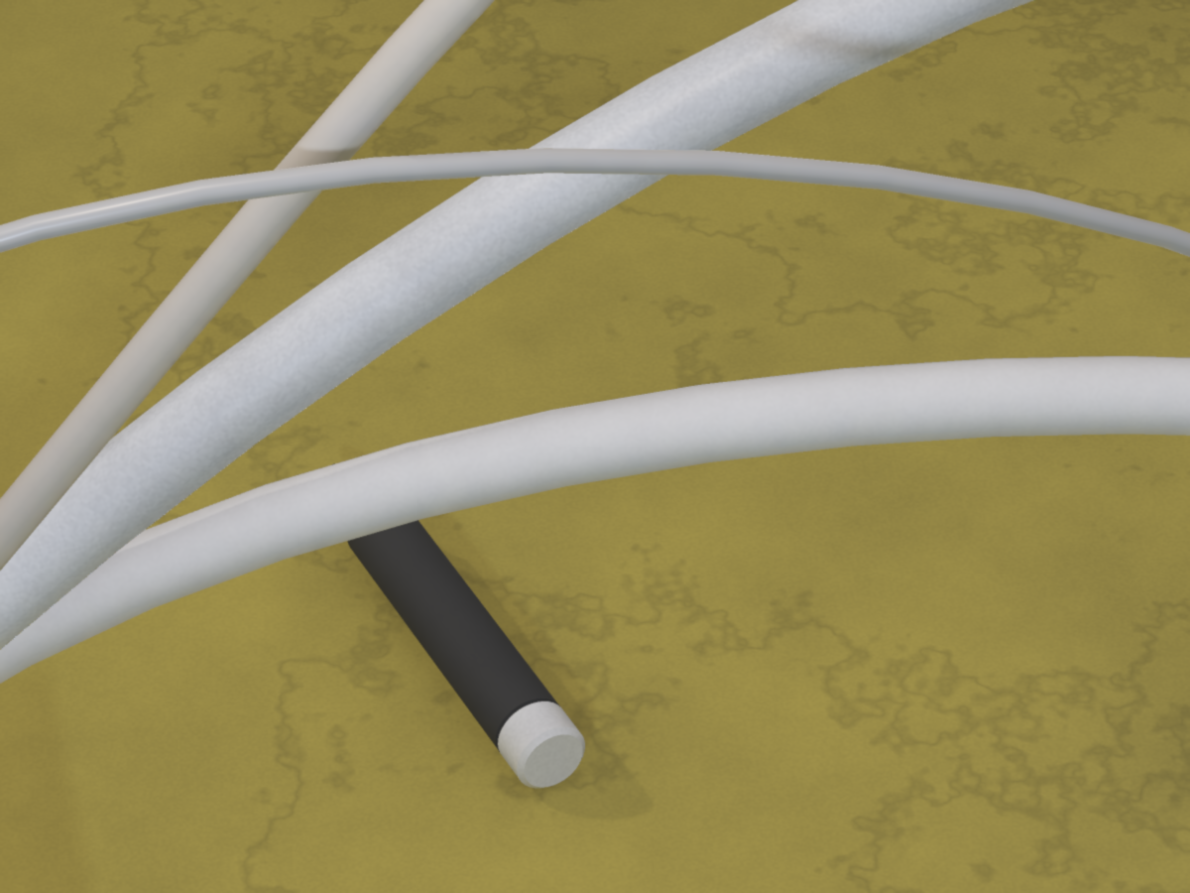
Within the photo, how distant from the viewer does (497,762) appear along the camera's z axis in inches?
27.18

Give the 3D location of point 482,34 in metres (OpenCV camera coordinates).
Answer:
(-0.027, -0.099, 0.892)

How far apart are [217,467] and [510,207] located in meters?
0.06

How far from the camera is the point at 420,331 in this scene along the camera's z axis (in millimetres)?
797

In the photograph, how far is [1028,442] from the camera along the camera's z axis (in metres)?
0.77

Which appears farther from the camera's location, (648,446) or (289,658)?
(289,658)

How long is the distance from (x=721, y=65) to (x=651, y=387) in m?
0.25

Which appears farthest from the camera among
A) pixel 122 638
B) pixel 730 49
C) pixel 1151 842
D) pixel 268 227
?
pixel 122 638

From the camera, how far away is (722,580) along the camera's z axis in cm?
73.1

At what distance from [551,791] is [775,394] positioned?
16.0cm

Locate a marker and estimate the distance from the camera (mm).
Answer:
[473,654], 694 mm

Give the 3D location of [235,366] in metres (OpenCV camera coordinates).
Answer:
(-0.052, -0.012, 0.540)

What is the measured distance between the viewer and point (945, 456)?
762 millimetres

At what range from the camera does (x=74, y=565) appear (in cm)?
54.7

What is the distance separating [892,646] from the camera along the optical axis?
71.6cm

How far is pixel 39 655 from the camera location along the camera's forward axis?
56.4 centimetres

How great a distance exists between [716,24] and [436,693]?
0.25 m
